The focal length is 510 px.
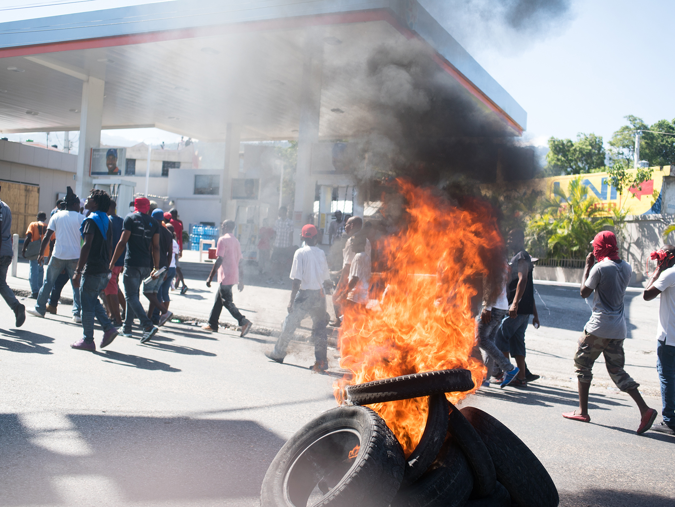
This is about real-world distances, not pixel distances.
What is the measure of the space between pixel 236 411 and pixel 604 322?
343 centimetres

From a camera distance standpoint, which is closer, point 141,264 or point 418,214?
point 418,214

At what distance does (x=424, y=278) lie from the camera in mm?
3731

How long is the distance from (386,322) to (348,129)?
201 centimetres

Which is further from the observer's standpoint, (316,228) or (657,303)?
(657,303)

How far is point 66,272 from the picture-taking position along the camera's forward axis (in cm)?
794

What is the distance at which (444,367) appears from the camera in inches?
137

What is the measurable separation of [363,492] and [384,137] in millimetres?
2933

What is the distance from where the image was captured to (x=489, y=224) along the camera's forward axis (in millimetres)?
4118

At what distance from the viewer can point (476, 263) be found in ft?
13.3

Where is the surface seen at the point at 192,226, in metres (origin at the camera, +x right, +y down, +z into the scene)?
(-8.65, -1.62, 30.90)

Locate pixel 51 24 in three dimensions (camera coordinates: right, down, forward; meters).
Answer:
(-7.71, -6.18, 14.07)

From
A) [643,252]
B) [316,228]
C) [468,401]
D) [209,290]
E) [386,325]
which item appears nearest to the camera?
[386,325]

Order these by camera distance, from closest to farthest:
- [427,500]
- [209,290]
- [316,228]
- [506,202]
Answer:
[427,500]
[506,202]
[316,228]
[209,290]

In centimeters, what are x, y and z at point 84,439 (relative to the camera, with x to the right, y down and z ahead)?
(-177, 131, 365)

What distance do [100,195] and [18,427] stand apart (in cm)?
350

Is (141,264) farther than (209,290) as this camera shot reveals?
No

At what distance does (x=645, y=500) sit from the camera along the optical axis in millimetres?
3245

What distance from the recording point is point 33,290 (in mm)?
9808

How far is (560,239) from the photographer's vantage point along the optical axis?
56.8 feet

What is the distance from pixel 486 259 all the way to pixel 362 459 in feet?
7.50

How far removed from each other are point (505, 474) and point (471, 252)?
1.68 meters

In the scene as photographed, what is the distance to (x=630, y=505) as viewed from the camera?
3170mm
